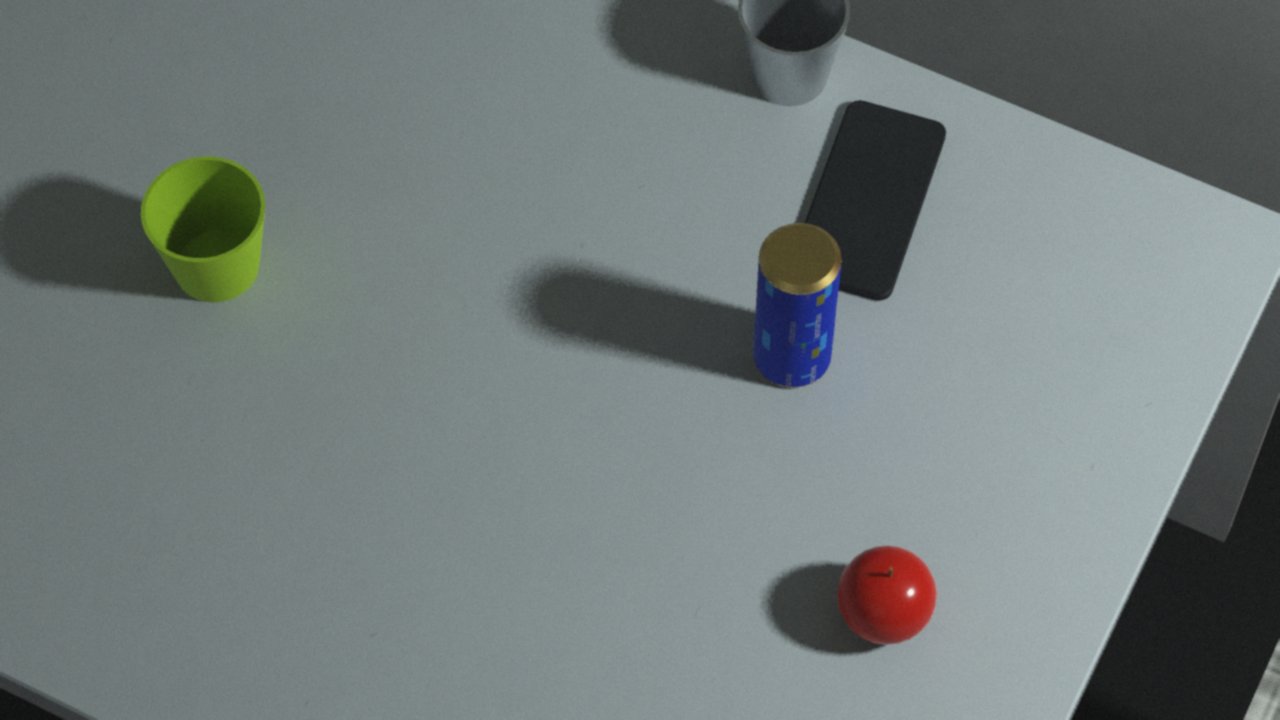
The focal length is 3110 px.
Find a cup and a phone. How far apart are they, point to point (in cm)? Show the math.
Cup: pixel (792, 45), depth ≈ 222.8 cm
Phone: pixel (875, 192), depth ≈ 216.3 cm
Difference across the image ≈ 12.2 cm
Depth difference = 222.8 - 216.3 = 6.5 cm
Straight-line distance = √(difference across the image² + depth difference²) = √(12.2² + 6.5²) = 13.8 cm
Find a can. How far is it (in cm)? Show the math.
Location: (796, 304)
Edges: (756, 303), (836, 307)
Apparent size = √((836 - 756)² + (307 - 303)²) = 80 px
True size ≈ 5.2 cm
Distance = focal length × true size / apparent size = 3110 × 5.2 / 80 = 202.2 cm
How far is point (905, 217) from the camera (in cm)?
215.3
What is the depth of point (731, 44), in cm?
223.4
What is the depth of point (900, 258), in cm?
213.8
